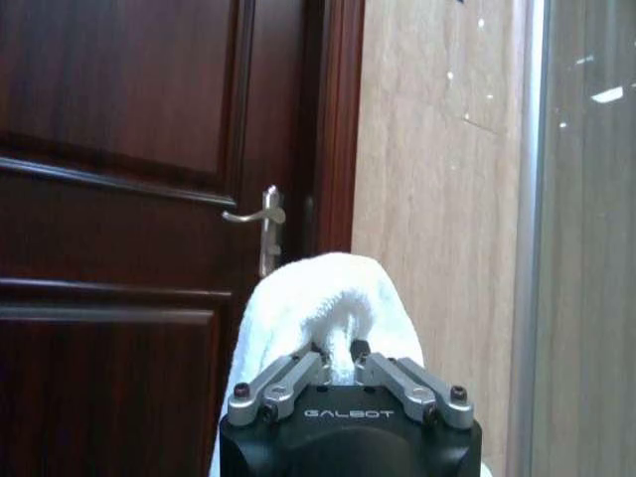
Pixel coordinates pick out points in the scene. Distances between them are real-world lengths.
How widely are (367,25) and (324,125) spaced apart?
0.627 ft

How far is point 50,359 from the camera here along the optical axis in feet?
1.716

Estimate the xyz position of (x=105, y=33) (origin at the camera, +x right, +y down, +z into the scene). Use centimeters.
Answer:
(-37.1, -26.8, 55.6)

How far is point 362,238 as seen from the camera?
63.7 cm

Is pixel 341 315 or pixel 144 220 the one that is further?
pixel 144 220

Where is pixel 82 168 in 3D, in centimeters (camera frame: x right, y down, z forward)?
(-40.0, -9.1, 54.1)

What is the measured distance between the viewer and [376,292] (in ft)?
0.700

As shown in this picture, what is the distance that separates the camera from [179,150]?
59.8 centimetres

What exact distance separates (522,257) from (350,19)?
59.9 cm

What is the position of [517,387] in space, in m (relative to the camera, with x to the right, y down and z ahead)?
(0.483, 0.271, 0.791)

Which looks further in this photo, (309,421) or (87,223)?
(87,223)

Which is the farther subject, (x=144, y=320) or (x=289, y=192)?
(x=289, y=192)

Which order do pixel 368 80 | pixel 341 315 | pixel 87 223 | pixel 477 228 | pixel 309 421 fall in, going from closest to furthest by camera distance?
pixel 309 421 → pixel 341 315 → pixel 87 223 → pixel 368 80 → pixel 477 228

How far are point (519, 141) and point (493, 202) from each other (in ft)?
0.503

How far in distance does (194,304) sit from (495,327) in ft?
2.255

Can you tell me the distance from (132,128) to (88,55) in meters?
0.108

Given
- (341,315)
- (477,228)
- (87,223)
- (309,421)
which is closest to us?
(309,421)

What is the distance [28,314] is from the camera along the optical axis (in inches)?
20.15

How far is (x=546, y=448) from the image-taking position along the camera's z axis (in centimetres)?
74.7

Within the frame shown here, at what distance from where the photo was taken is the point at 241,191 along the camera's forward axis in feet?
2.099

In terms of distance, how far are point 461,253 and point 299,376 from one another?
0.681m

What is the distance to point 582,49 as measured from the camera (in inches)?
30.81

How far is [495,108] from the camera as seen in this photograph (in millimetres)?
789
